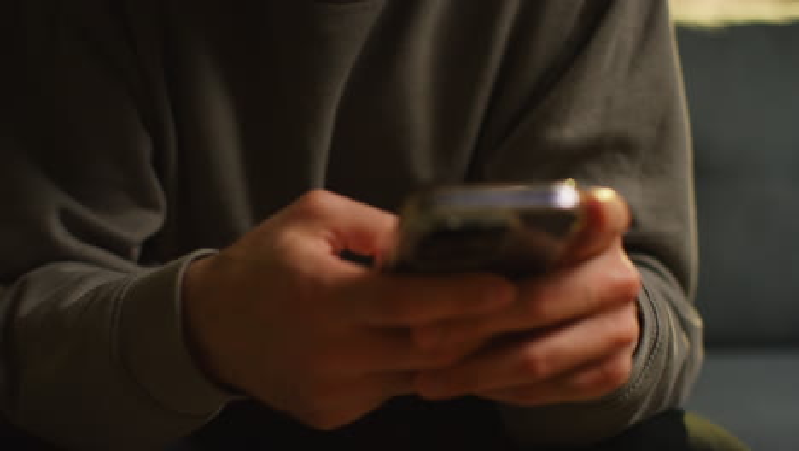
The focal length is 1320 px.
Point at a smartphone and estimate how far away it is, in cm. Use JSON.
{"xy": [487, 228], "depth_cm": 49.5}
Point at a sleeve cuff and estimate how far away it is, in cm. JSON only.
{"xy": [164, 342], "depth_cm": 62.0}
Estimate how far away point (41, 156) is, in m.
0.718
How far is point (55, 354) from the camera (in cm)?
65.9
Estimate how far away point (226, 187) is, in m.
0.765
